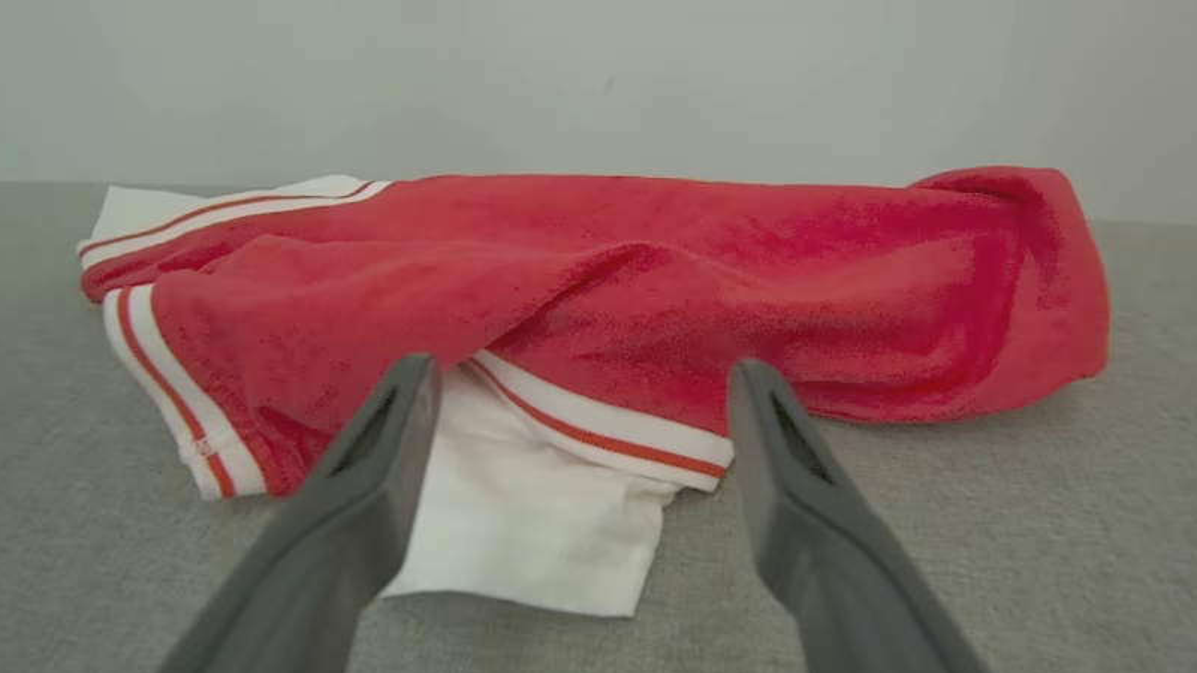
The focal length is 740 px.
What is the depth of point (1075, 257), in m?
0.23
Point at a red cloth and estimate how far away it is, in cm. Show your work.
Location: (914, 295)
Edges: (174, 356), (1096, 253)
Apparent size = √((1096 - 174)² + (356 - 253)²) = 928 px
True size ≈ 27.3 cm
Distance from the camera = focal length · true size / apparent size = 740 · 27.3 / 928 = 21.8 cm
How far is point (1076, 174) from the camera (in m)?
0.61
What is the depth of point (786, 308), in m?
0.20
